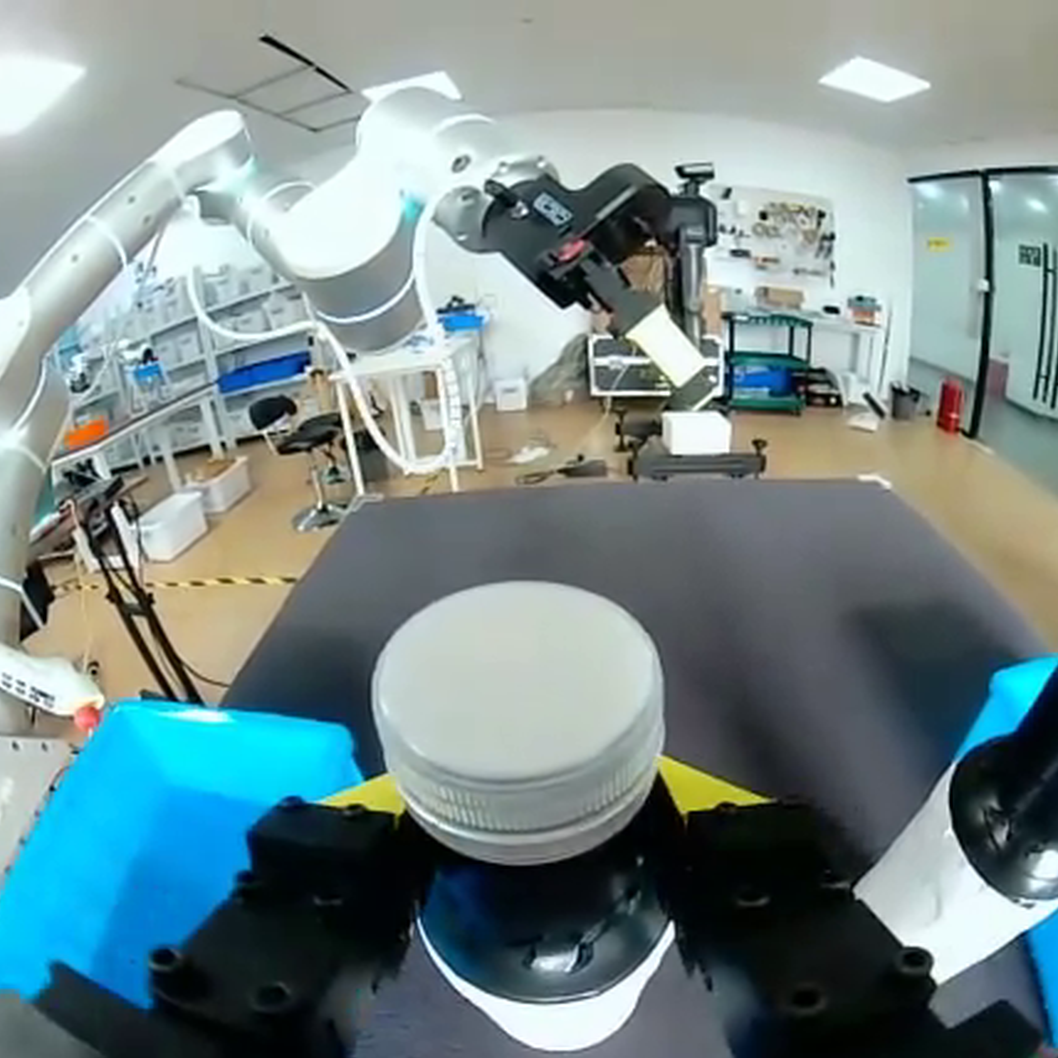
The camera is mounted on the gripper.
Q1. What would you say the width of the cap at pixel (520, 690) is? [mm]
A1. 43 millimetres

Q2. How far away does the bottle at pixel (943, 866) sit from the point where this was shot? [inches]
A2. 3.9 inches

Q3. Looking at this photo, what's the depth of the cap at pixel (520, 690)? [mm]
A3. 75 millimetres

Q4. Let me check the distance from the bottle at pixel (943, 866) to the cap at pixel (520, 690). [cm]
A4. 12.9 centimetres

